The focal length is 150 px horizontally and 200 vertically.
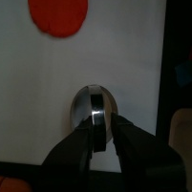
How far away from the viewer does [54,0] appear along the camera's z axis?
186 millimetres

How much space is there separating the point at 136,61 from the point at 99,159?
10.8 centimetres

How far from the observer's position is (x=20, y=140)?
18.4 centimetres

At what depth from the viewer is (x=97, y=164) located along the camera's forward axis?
0.193 meters

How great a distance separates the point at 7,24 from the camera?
186 millimetres

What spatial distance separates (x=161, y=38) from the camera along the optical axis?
0.207 meters

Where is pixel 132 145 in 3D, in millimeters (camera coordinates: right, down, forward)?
(21, 22, 87)

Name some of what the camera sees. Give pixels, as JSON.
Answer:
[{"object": "cutter", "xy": [94, 104]}]

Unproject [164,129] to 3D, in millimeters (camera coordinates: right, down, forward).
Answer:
(94, 34, 204)

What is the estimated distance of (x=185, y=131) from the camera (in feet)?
0.675

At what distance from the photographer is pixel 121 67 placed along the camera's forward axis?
200 mm

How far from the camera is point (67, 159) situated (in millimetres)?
75

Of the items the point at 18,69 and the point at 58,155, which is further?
the point at 18,69

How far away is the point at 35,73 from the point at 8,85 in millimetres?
35

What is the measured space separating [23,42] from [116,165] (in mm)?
168

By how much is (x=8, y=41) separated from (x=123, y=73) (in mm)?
149

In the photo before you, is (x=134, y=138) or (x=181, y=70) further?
(x=181, y=70)
